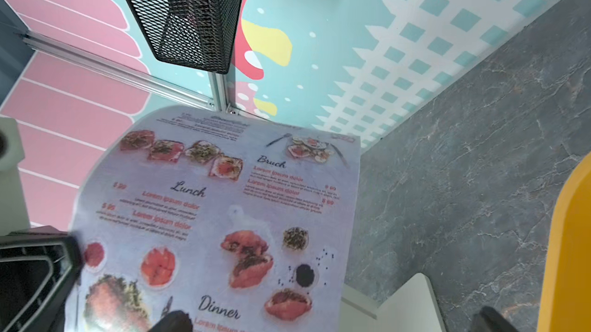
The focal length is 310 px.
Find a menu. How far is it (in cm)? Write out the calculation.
Position in the image: (220, 254)
Endpoints: (80, 244), (341, 294)
Span in the image = √((341 - 80)² + (294 - 244)²) = 266 px
True span ≈ 12.7 cm
Distance = focal length · true span / span in the image = 310 · 12.7 / 266 = 14.8 cm
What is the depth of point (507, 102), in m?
0.361
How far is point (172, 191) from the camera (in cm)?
15.2
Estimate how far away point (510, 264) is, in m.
0.289
